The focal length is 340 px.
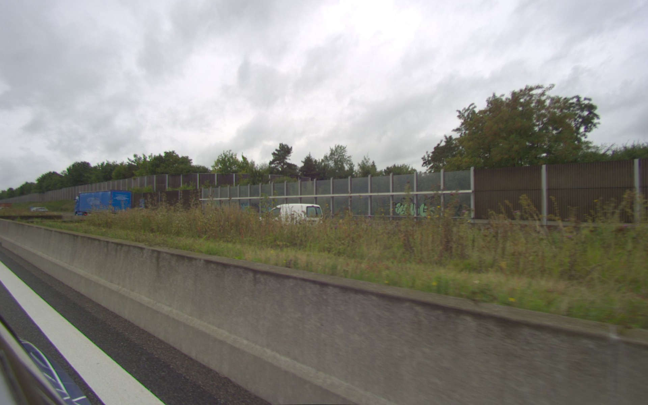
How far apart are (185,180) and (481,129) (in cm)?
6331

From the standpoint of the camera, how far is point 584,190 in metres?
18.3

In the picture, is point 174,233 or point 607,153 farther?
point 607,153

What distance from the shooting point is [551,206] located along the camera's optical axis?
63.3 feet

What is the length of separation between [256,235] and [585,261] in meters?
5.05

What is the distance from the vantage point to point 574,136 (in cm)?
2648

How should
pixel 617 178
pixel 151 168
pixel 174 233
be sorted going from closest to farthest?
1. pixel 174 233
2. pixel 617 178
3. pixel 151 168

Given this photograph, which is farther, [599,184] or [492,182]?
[492,182]

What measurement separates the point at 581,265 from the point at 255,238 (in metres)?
4.99

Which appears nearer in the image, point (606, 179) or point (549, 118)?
point (606, 179)

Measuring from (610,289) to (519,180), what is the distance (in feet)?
67.3

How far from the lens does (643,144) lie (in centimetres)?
2477

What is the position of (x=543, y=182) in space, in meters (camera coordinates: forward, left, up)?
(19.63, -13.07, 1.07)

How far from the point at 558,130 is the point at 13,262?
110 feet

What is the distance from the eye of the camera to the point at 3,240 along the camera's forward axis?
1239cm

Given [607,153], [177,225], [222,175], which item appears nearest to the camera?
[177,225]

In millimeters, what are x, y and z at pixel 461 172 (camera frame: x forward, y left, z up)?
(31980, -13545, 2676)

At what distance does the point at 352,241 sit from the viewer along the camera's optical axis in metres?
5.12

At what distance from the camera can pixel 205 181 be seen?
75.2 m

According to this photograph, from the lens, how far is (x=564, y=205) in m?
18.9

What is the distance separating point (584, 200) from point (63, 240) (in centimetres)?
2280

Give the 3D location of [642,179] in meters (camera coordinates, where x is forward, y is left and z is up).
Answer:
(16.88, -16.22, 1.08)

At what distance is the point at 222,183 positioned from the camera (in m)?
75.3
